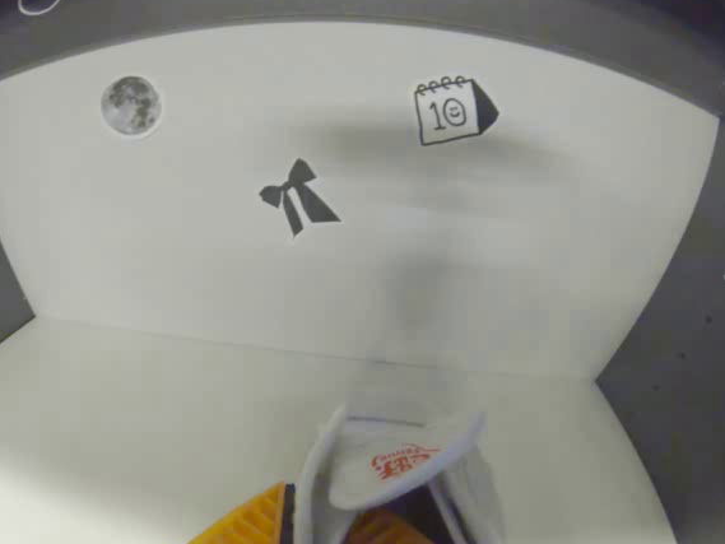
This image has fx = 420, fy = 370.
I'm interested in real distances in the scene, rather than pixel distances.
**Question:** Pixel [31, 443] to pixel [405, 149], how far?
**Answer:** That's roughly 28.5 cm.

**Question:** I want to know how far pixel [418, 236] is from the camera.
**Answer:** Estimated at 23.0 cm.

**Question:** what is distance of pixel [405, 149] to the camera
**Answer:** 20.2 cm.

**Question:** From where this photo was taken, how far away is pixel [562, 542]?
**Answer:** About 14.6 cm from the camera.

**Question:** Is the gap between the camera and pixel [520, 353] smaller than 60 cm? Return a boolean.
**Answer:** True

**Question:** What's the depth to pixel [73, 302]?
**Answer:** Maybe 27.2 cm.

